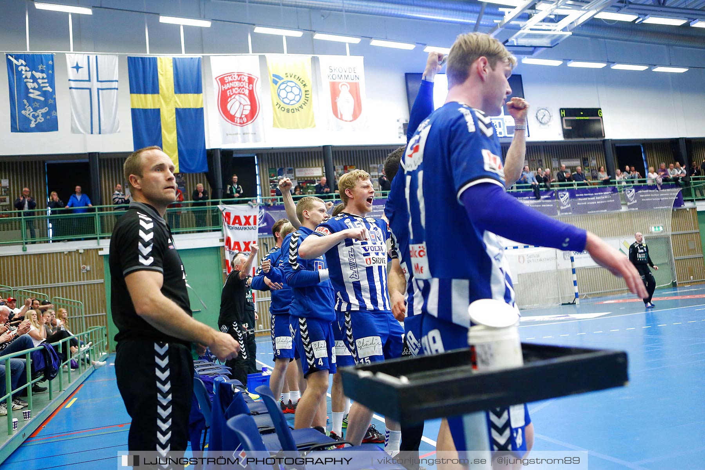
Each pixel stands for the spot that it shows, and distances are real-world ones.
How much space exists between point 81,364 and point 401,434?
10388mm

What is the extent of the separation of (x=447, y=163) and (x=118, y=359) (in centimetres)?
165

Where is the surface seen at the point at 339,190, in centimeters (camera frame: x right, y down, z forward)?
(-10, -35, 415)

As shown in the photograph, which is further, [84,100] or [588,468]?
[84,100]

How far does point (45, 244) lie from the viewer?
15.6 m

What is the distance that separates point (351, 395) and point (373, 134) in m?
19.8

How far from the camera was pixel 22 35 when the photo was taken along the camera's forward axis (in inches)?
679

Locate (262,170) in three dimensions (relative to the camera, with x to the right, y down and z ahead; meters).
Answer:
(-3.55, -2.51, 20.64)

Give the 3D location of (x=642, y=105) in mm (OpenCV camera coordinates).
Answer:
(13581, -6035, 24578)

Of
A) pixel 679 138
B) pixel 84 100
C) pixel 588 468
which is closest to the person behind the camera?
pixel 588 468

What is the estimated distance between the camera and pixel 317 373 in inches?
160

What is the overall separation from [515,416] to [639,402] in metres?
3.75

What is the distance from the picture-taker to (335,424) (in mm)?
4285

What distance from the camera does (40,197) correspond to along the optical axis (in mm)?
18406

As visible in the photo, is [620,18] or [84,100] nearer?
[84,100]

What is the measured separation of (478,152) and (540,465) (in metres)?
2.54

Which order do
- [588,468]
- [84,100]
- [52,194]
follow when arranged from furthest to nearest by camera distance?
[52,194]
[84,100]
[588,468]

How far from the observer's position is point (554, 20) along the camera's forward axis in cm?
1833

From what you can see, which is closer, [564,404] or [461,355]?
[461,355]

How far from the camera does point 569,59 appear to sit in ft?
77.4

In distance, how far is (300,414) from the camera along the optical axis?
12.7ft

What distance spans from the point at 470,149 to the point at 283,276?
4291 mm

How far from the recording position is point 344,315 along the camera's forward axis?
154 inches
